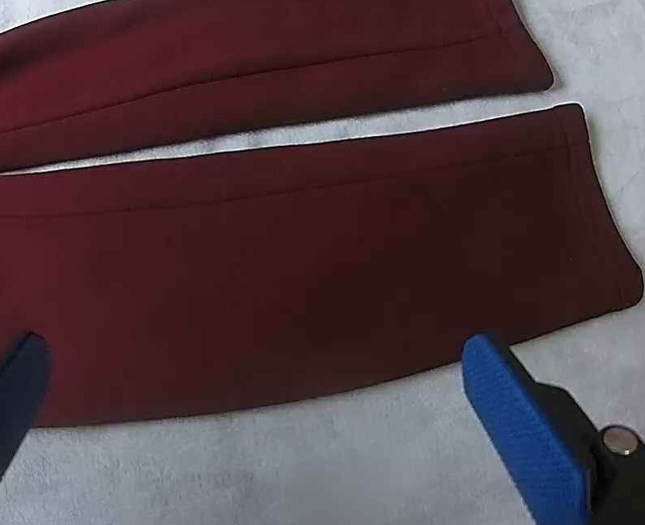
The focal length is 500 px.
Prompt: Okay, the spot at pixel (562, 447) versus the spot at pixel (231, 493): which one's closer to the camera?
(A) the spot at pixel (562, 447) (B) the spot at pixel (231, 493)
Response: (A) the spot at pixel (562, 447)

Prompt: Compare the depth of the spot at pixel (46, 62) and the spot at pixel (114, 355); which is closer to the camera?
(A) the spot at pixel (46, 62) (B) the spot at pixel (114, 355)
Response: (B) the spot at pixel (114, 355)

Prompt: How far apart are the spot at pixel (572, 271) and the spot at pixel (114, 355) in real space, point to point?
(A) 147 millimeters (B) 79 millimeters (C) 273 millimeters (D) 43 millimeters
Response: (C) 273 millimeters

Prompt: At what distance from the camera does the spot at pixel (458, 194) appear?
(A) 292 millimeters (B) 639 millimeters
Response: (A) 292 millimeters

Prompt: How far away from the viewer does the spot at pixel (208, 444) sit?
(A) 255 millimeters (B) 439 millimeters (C) 86 millimeters (D) 148 millimeters
Response: (A) 255 millimeters

Prompt: Length of the straight line joining the spot at pixel (46, 62) and the spot at pixel (458, 194)?
(A) 650 millimeters (B) 320 millimeters (C) 1320 millimeters (D) 2682 millimeters
Response: (B) 320 millimeters

